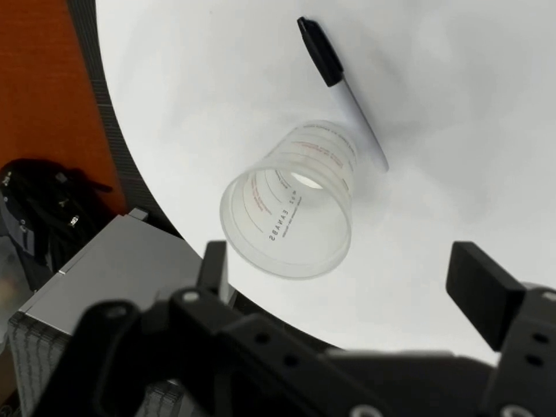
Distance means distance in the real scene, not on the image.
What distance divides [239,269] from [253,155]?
158mm

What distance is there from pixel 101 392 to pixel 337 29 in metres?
0.302

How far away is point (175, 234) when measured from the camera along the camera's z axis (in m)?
1.519

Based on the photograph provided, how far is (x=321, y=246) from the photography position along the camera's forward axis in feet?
1.096

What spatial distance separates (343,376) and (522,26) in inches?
11.64

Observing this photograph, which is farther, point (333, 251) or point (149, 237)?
point (149, 237)

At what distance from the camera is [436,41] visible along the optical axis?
305mm

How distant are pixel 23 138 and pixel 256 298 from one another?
136.5cm

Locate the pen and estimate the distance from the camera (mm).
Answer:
[346,98], 339 mm

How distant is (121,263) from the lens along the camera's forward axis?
1.296 m

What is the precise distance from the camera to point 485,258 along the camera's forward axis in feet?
0.476

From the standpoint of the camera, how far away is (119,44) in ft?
1.224

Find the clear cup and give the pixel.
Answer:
(294, 203)

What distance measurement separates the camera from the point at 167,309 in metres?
0.113

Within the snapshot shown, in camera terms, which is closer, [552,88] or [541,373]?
[541,373]

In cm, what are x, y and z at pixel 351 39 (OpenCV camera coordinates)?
(5.4, -12.6, 32.0)

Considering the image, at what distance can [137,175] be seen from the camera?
55.99 inches

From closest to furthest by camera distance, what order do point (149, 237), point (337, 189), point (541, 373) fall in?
1. point (541, 373)
2. point (337, 189)
3. point (149, 237)

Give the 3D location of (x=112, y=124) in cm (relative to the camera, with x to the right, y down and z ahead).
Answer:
(-53.3, -26.9, 134.2)
